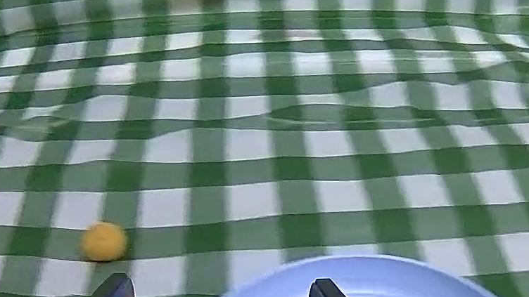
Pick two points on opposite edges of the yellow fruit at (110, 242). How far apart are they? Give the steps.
Real size ≈ 3.1 cm
Opposite edges: (81, 242), (128, 242)
Apparent size = 128 − 81 = 47 px
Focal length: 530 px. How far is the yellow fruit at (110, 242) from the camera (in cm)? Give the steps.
Distance from the camera = focal length × real size / apparent size = 530 × 3.1 / 47 = 35.0 cm
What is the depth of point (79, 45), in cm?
54.8
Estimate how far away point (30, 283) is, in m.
0.318
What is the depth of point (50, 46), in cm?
55.2
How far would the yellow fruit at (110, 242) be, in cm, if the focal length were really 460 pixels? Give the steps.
Distance from the camera = focal length × real size / apparent size = 460 × 3.1 / 47 = 30.3 cm
